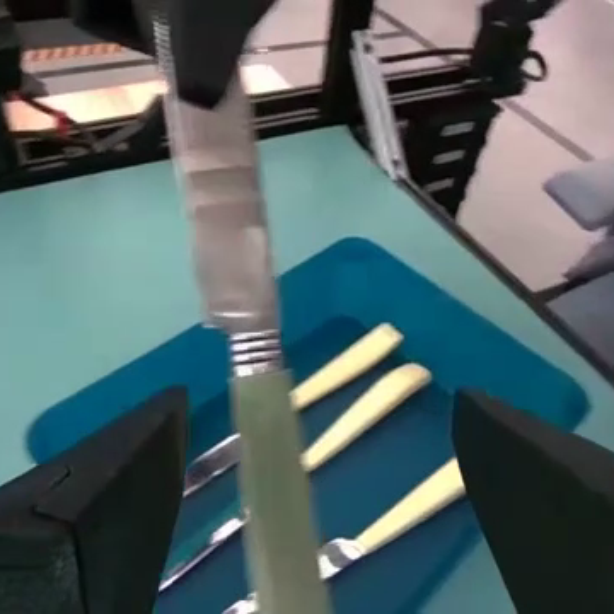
Suppose the cream handle near column 410, row 376 gets nudged to the left in the picture; would it end up more centred? -> yes
In a left-right flipped copy of this image, is the gripper to the left or right of the cream handle near column 410, row 376? -> right
